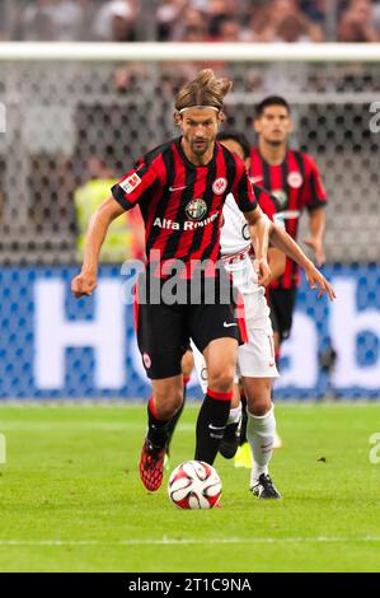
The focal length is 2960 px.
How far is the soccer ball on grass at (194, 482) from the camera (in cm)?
1463.3
